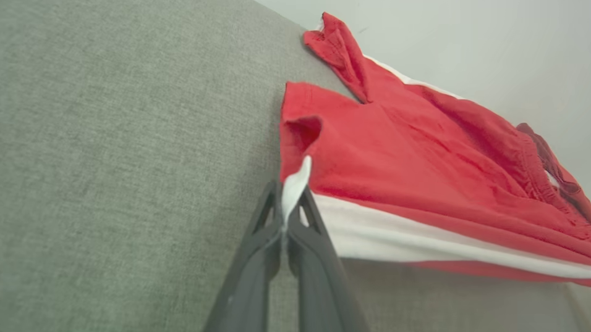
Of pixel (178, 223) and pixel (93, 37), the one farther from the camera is pixel (93, 37).
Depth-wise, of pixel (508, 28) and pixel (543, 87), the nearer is pixel (508, 28).
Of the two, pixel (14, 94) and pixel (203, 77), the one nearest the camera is pixel (14, 94).
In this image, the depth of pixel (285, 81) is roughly 249 millimetres.
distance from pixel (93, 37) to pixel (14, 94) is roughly 63 millimetres
